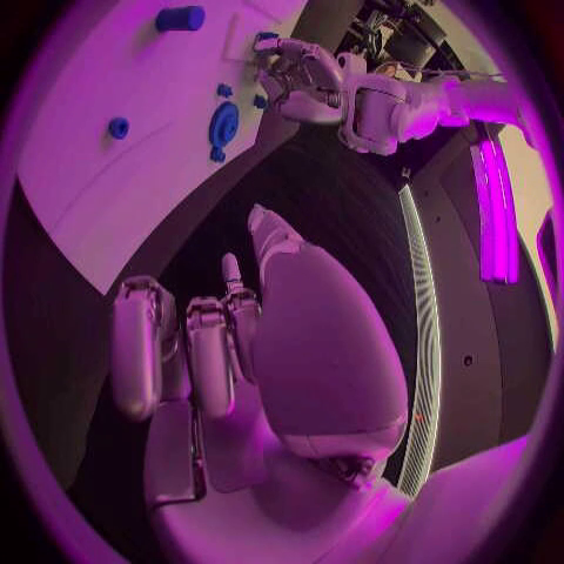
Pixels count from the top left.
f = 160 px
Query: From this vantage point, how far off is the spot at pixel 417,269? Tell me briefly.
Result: Approximately 1252 mm.
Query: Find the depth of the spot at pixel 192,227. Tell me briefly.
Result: That's 304 mm.
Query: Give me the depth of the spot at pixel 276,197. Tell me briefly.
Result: 952 mm from the camera.
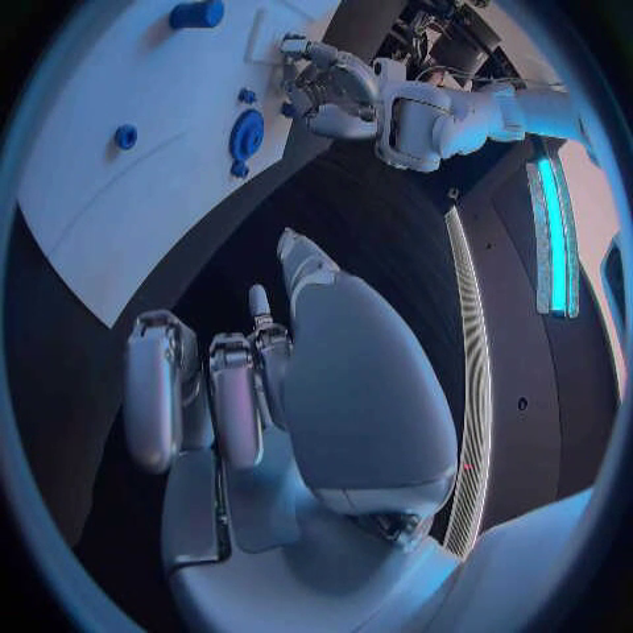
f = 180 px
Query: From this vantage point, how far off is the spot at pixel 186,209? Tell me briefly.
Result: Approximately 172 mm.
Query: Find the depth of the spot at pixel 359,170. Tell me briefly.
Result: That's 1385 mm.
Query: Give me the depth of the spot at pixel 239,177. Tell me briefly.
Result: 219 mm from the camera.
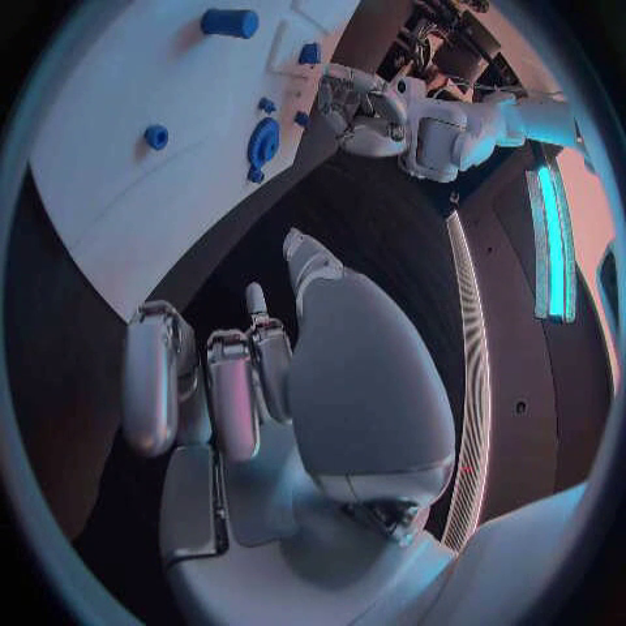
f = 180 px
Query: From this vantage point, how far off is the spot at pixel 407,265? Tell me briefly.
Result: Approximately 1149 mm.
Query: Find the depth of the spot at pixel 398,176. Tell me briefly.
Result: That's 1734 mm.
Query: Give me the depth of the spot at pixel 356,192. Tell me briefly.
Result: 1237 mm from the camera.
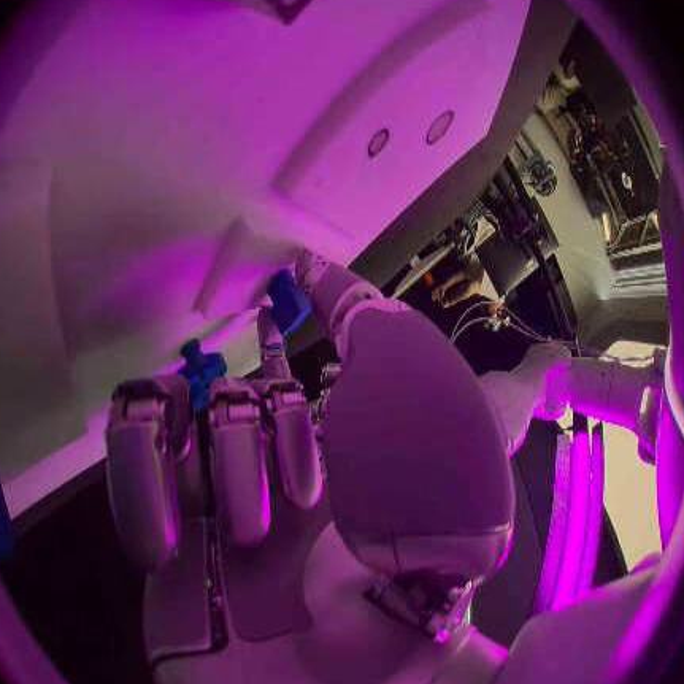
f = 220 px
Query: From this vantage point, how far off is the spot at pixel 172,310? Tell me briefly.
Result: Approximately 83 mm.
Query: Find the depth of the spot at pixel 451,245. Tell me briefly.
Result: That's 1317 mm.
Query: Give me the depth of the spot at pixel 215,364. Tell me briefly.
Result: 151 mm from the camera.
